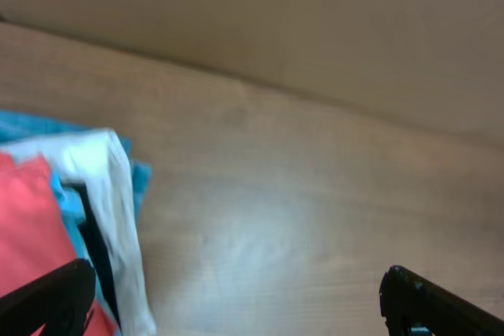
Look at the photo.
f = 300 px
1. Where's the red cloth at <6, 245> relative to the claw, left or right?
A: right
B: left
B: left
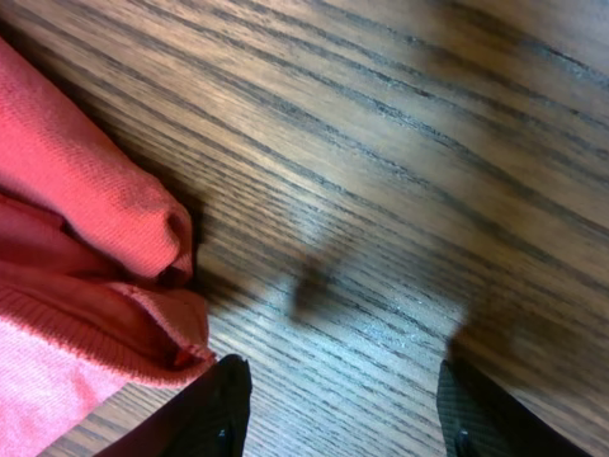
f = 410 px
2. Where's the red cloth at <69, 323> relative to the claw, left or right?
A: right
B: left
B: left
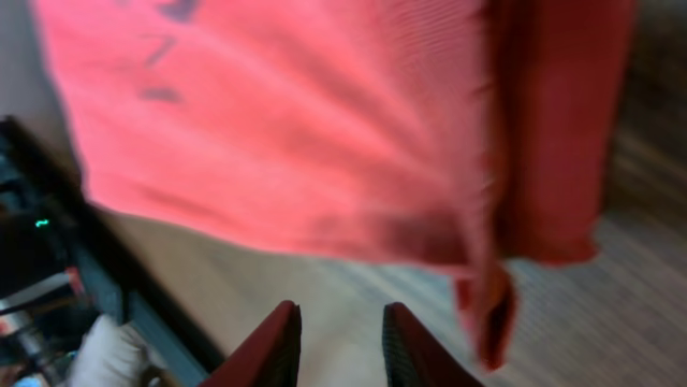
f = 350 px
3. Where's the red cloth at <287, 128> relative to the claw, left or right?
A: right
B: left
B: left
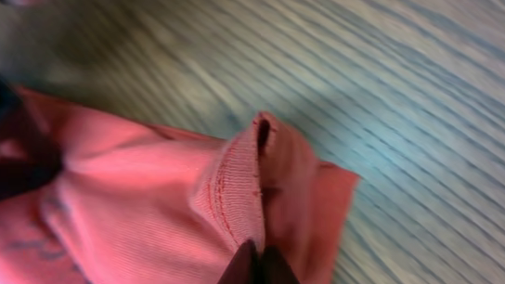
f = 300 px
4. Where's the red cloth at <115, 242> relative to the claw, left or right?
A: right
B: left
B: left
